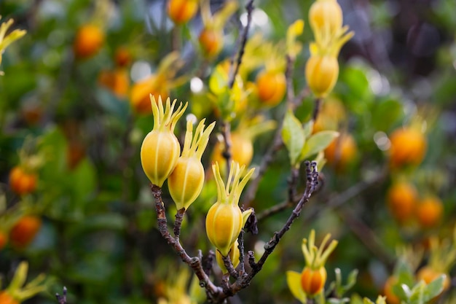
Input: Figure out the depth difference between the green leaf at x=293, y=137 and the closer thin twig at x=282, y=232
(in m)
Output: 0.086
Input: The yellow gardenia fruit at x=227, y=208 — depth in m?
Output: 0.363
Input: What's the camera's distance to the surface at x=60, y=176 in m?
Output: 0.586
